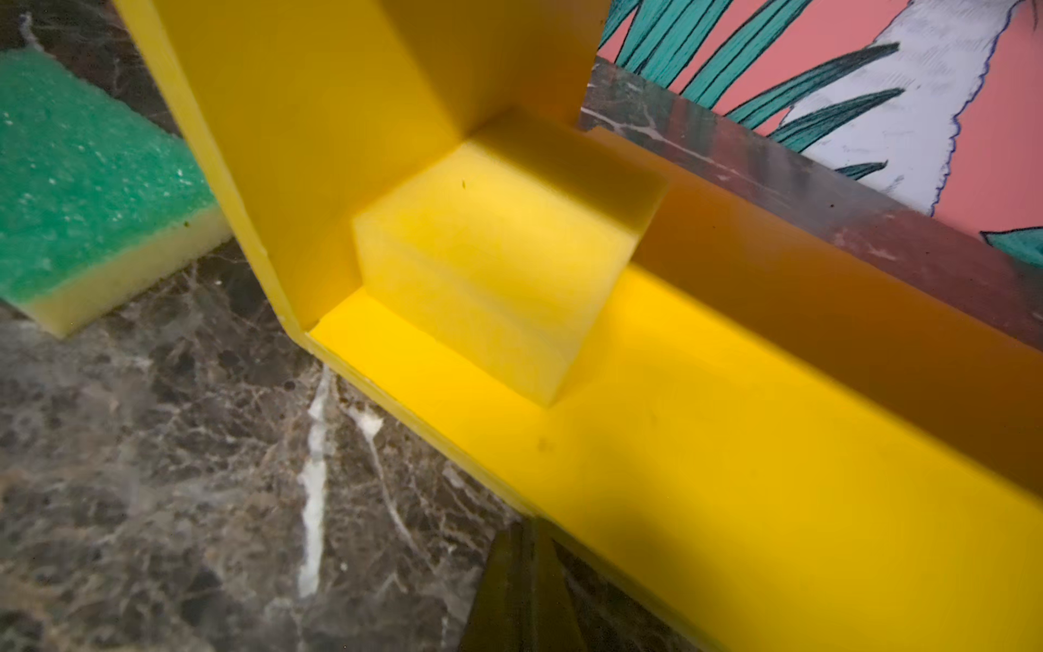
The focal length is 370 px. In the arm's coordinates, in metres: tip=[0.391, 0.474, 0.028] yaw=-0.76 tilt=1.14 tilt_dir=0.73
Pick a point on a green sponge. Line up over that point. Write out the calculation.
Green sponge: pixel (110, 213)
Spot straight below the gripper: (507, 552)
Gap right in the picture ~ -0.130 m
Gap up in the picture ~ 0.081 m
Picture right, in the arm's axes = (cos(yaw), sin(yaw)) = (cos(-0.76), sin(-0.76)) = (0.725, -0.689)
Picture up, in the arm's axes = (-sin(yaw), cos(yaw)) = (0.689, 0.725)
Move = gap right * picture right + gap up * picture up = -0.130 * (0.725, -0.689) + 0.081 * (0.689, 0.725) = (-0.038, 0.148) m
Target = tip + move = (0.391, 0.474) + (-0.038, 0.148) = (0.353, 0.622) m
Length of the move = sqrt((-0.038)**2 + 0.148**2) = 0.153 m
Lined up before the move (within 0.02 m)? 0.153 >= 0.02, so no
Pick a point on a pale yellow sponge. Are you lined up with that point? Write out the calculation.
Pale yellow sponge: pixel (497, 245)
Spot straight below the gripper: (507, 552)
Gap right in the picture ~ -0.011 m
Gap up in the picture ~ 0.065 m
Picture right, in the arm's axes = (cos(yaw), sin(yaw)) = (cos(-0.76), sin(-0.76)) = (0.725, -0.689)
Picture up, in the arm's axes = (-sin(yaw), cos(yaw)) = (0.689, 0.725)
Move = gap right * picture right + gap up * picture up = -0.011 * (0.725, -0.689) + 0.065 * (0.689, 0.725) = (0.037, 0.055) m
Target = tip + move = (0.391, 0.474) + (0.037, 0.055) = (0.428, 0.529) m
Length of the move = sqrt(0.037**2 + 0.055**2) = 0.066 m
Lined up (within 0.02 m)? 0.066 >= 0.02, so no
